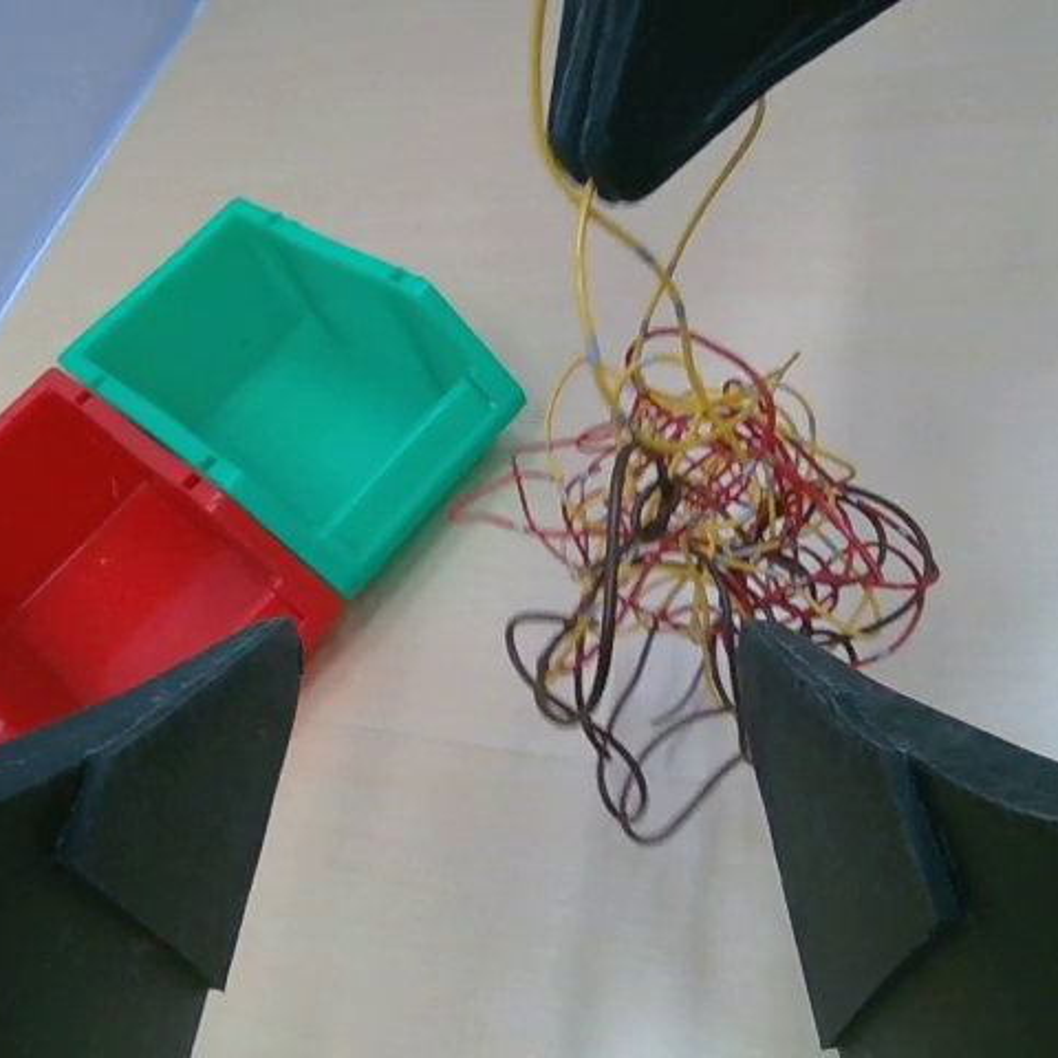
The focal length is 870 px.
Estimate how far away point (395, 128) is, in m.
0.563
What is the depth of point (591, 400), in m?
0.411
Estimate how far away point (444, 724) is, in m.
0.348
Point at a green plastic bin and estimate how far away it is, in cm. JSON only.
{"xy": [296, 364], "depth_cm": 46.8}
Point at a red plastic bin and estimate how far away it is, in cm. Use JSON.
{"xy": [67, 560], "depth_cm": 43.7}
